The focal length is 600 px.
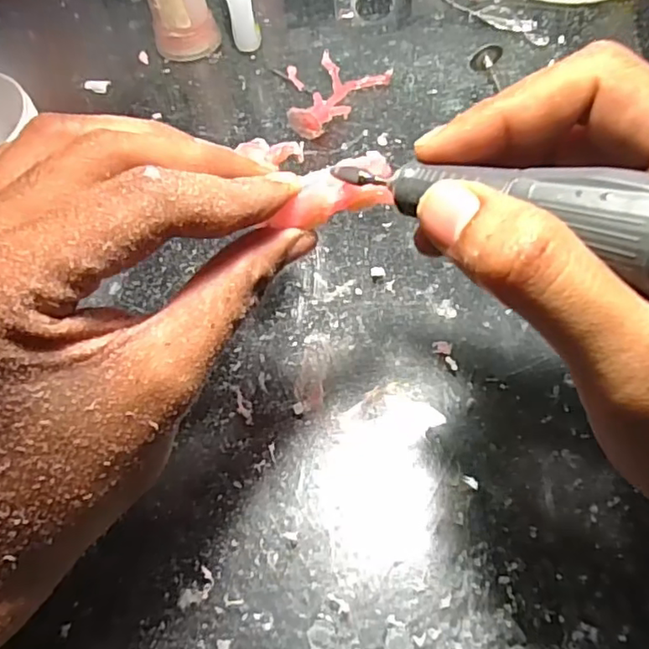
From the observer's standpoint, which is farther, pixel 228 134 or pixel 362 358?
pixel 228 134

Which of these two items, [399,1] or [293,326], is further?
[399,1]

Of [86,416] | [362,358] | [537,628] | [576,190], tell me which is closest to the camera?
[576,190]

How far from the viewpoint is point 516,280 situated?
12.1 centimetres

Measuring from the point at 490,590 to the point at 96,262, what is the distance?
16.9cm

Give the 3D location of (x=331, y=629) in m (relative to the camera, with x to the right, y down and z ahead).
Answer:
(0.003, 0.102, 0.211)

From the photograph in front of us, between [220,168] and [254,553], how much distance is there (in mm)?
139

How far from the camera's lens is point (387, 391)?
0.253 metres

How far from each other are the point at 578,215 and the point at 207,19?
1.101 feet

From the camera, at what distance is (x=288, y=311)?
0.278 metres

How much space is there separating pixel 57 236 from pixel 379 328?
0.160 m

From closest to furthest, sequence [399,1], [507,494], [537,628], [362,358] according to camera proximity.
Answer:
[537,628] < [507,494] < [362,358] < [399,1]

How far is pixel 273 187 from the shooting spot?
17.2cm

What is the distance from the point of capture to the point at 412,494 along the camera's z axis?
0.234 meters

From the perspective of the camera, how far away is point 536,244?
11.8 centimetres

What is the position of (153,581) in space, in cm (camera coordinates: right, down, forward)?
(-6.0, 9.0, 22.3)

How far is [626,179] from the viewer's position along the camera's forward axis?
12.2cm

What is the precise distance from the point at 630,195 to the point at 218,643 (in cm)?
19.0

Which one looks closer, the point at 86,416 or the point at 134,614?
the point at 86,416

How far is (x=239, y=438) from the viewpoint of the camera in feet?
0.810

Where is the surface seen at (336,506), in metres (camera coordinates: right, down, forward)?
(0.005, 0.068, 0.233)

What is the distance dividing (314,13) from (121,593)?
372 millimetres

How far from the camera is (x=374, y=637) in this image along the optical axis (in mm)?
208
